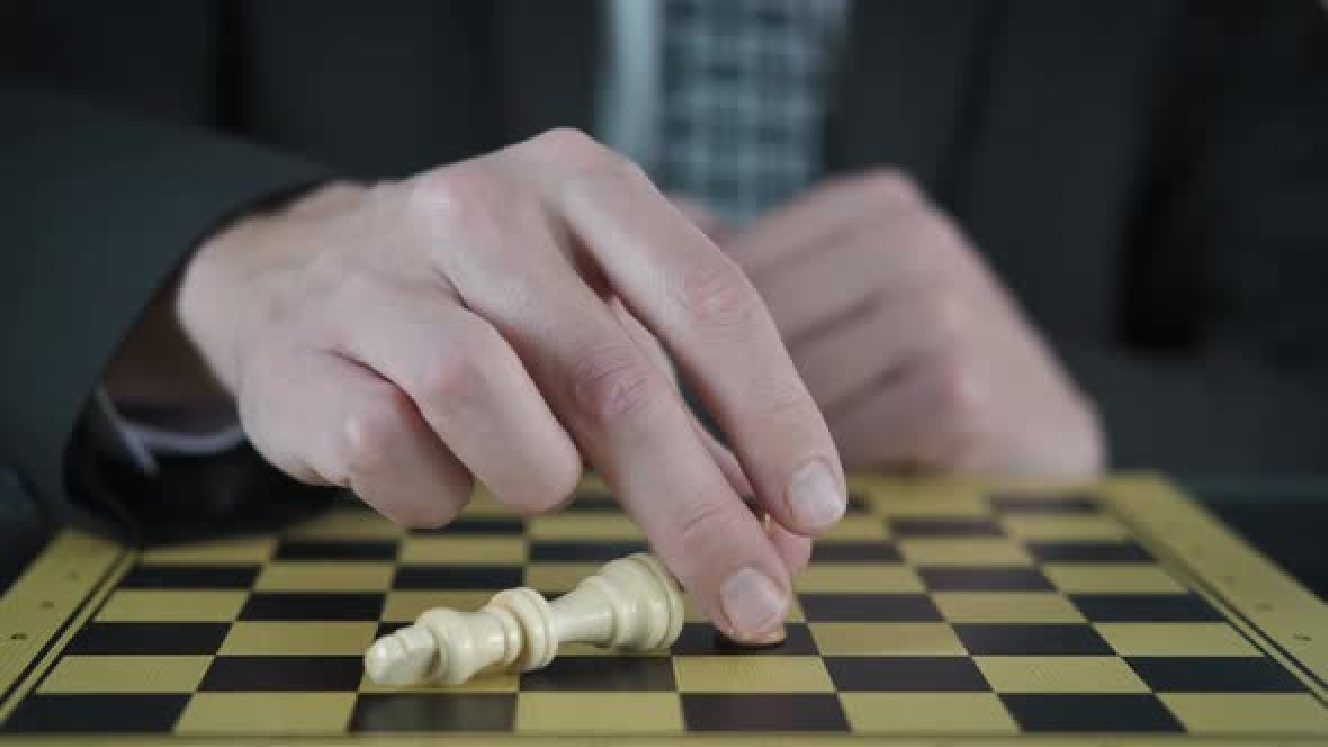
<question>What's the z-distance of the white chess piece at (534, 626) from the camera?</question>
<answer>approx. 421 mm</answer>
<question>What's the z-distance of the spot at (676, 426) from the camera?</question>
<answer>approx. 438 mm</answer>
<question>What's the z-distance of the spot at (471, 304) from the camera?</question>
<answer>approx. 448 mm</answer>
<question>What's the z-distance of the spot at (41, 331) from the camera?</question>
<answer>approx. 531 mm</answer>
<question>What's the z-distance of the spot at (608, 266) from the camera?</question>
<answer>approx. 453 mm</answer>
<question>distance the white chess piece at (534, 626) and the spot at (676, 426)</question>
<answer>approx. 54 mm</answer>
<question>Calculate the distance from the spot at (471, 304) to the spot at (608, 266).</question>
<answer>approx. 32 mm</answer>
